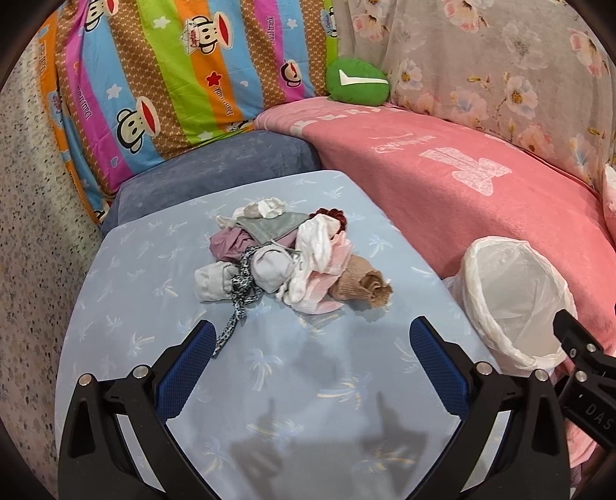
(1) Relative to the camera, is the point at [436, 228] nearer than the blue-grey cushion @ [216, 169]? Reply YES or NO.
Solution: YES
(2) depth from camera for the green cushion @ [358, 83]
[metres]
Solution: 0.987 m
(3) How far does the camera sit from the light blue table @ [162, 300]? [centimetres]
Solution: 30.1 cm
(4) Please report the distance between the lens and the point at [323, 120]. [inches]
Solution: 30.7 in
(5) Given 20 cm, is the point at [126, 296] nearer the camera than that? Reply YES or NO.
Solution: NO
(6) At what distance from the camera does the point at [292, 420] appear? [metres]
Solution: 0.189 m
